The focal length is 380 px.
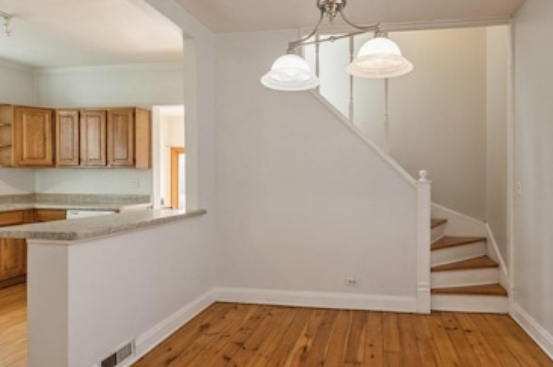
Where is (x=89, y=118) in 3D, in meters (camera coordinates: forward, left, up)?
(5.36, 2.41, 0.85)

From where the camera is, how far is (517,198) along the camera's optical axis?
3149 mm

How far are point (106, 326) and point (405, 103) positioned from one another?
3974mm

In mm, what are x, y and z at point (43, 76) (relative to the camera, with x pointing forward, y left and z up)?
(5880, 3279, 1527)

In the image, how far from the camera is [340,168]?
12.0 feet

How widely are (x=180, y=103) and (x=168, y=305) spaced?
302 cm

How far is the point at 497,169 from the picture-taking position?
3.93 meters

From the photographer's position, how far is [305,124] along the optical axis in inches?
148

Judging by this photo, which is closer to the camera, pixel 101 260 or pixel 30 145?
pixel 101 260

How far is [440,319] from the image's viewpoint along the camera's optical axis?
3.24 meters

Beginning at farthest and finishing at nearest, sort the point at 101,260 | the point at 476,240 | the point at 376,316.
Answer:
the point at 476,240 → the point at 376,316 → the point at 101,260

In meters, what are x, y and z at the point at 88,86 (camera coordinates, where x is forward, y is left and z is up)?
(5.69, 2.58, 1.35)

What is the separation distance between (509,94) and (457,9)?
2.94ft

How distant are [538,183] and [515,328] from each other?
1.22 m

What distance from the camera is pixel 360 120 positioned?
4.94 m

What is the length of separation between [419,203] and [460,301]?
986mm

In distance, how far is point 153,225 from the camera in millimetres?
3010

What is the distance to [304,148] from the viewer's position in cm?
376

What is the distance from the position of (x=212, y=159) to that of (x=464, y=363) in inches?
112

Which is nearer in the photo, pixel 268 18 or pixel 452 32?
pixel 268 18

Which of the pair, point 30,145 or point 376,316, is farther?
point 30,145

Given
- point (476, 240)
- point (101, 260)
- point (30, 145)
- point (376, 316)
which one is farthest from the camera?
point (30, 145)

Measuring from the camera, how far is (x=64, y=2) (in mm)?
3559
